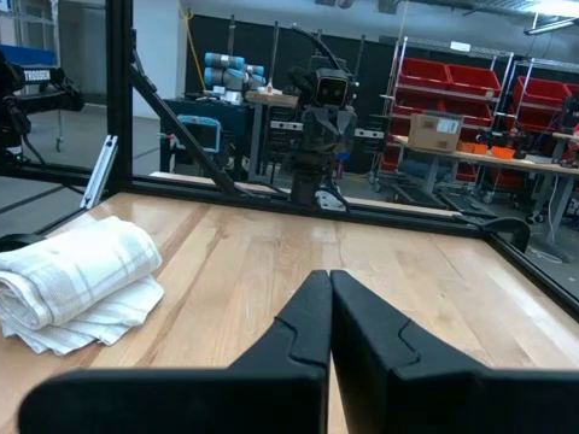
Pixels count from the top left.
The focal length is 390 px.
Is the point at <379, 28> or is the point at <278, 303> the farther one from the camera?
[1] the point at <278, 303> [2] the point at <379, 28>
2
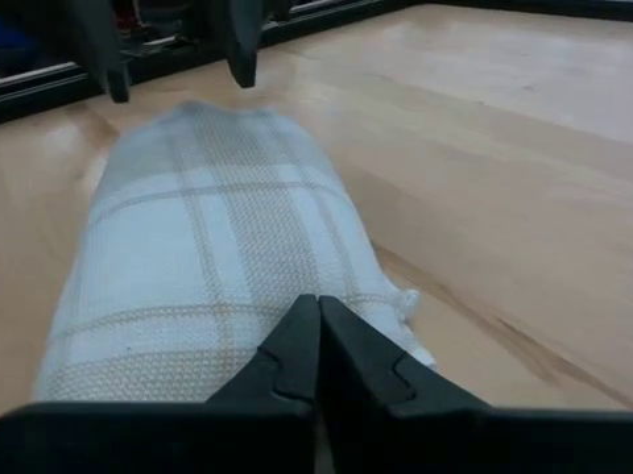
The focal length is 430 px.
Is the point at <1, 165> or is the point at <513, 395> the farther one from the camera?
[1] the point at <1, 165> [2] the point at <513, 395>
1
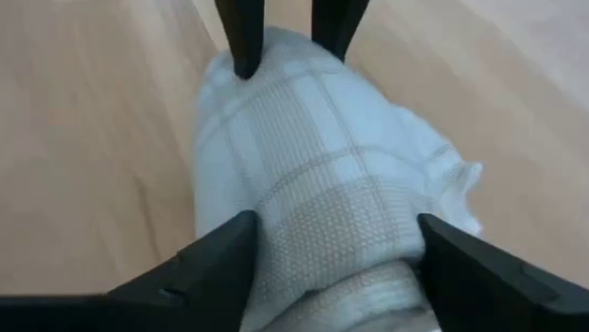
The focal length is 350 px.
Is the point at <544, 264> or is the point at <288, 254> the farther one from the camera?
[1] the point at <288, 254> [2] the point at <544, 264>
2
